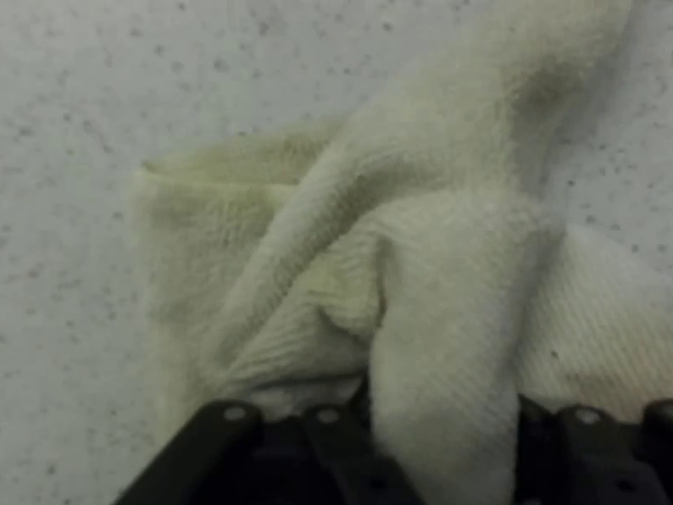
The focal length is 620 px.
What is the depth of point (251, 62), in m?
0.148
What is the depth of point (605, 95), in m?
0.156
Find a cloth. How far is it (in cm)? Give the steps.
Pixel: (355, 242)
Edge pixels: (150, 351), (597, 234)
Size in pixels = sqrt((597 - 150)^2 + (351 - 234)^2) = 462 px
Physical size: about 11.0 cm
Distance from the camera = focal length * physical size / size in pixels = 620 * 11.0 / 462 = 14.8 cm
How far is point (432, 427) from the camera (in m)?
0.126
